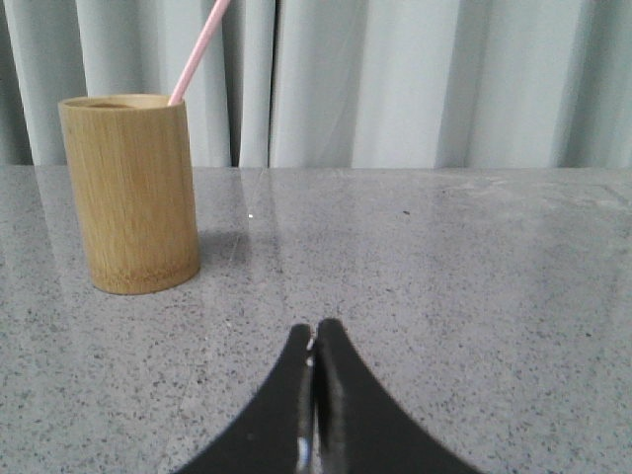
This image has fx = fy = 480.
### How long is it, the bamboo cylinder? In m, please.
Around 0.148 meters long.

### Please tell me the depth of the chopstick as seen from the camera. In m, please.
It's about 0.332 meters away.

